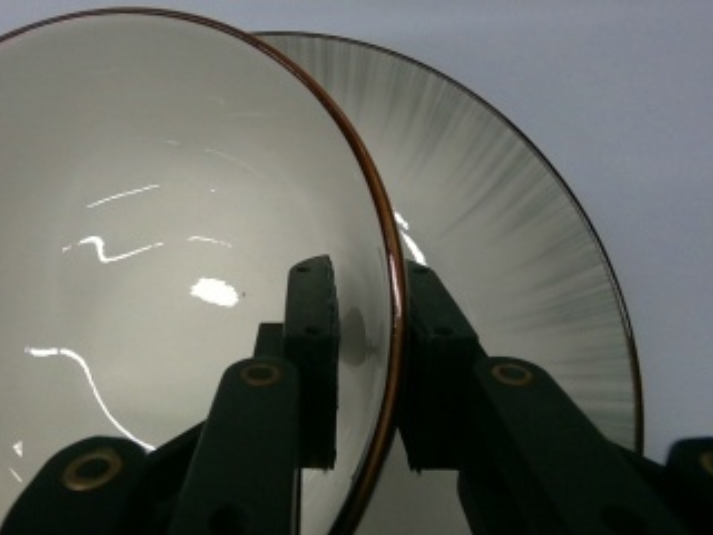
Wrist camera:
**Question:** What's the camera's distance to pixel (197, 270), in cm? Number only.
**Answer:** 12.5

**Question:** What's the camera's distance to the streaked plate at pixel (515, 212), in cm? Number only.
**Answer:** 12.5

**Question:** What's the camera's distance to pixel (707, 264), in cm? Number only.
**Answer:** 13.2

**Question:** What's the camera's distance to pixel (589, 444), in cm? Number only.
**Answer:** 5.5

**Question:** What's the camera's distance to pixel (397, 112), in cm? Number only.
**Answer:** 13.2

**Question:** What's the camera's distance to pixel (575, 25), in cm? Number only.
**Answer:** 15.2

